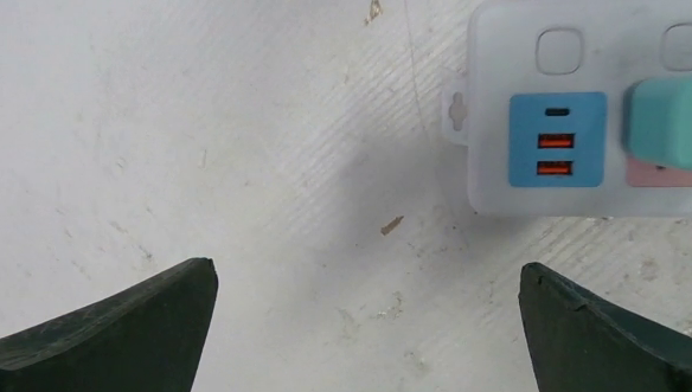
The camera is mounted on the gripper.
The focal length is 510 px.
Q1. For the point at (128,274) and the point at (630,316), which is farther from the camera?
A1. the point at (128,274)

Q2. Which sits in front relative to the camera, the point at (39,313) or the point at (206,82)?
A2. the point at (206,82)

Q3. Does the point at (260,307) lie beyond 0.2 metres of the camera? Return a boolean.
A3. true

